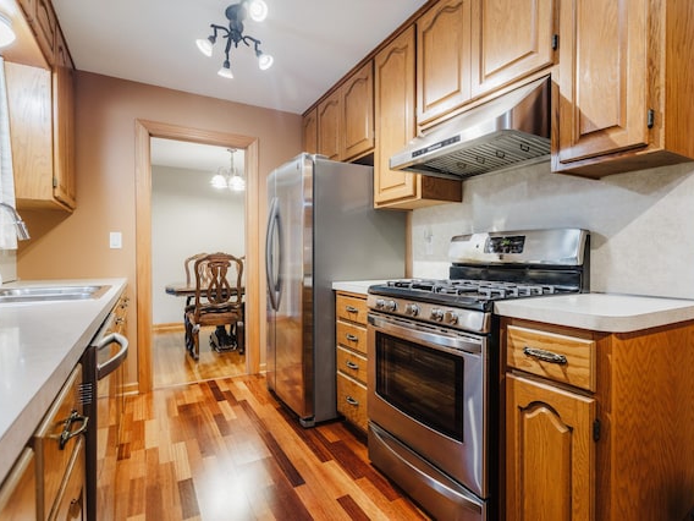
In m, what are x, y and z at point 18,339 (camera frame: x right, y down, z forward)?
(-0.72, 0.17, 0.85)

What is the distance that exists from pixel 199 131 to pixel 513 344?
2.92 meters

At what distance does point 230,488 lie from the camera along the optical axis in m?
1.74

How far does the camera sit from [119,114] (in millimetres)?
2911

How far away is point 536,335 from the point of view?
46.7 inches

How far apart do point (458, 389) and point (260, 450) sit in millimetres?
1231

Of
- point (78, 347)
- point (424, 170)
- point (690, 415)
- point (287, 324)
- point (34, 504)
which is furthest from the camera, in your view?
point (287, 324)

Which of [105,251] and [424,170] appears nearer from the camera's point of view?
[424,170]

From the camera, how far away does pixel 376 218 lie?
2594 millimetres

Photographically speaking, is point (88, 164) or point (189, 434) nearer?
point (189, 434)

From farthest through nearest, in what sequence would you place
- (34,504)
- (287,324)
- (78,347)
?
(287,324)
(78,347)
(34,504)

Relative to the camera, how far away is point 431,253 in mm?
2505

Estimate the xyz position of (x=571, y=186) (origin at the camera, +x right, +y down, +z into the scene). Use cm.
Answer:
(102, -34, 170)

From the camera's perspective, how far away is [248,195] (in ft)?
11.0

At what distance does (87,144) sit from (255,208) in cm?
129

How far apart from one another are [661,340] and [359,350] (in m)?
1.39

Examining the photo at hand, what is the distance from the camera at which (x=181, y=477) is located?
1.83 metres

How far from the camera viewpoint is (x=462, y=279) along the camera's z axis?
2.17 metres

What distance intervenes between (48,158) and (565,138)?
263cm

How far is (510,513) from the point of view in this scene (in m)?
1.28

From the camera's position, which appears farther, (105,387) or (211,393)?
(211,393)

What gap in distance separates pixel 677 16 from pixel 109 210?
11.0 feet

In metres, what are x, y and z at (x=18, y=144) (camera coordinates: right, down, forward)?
(-1.81, -0.64, 2.13)
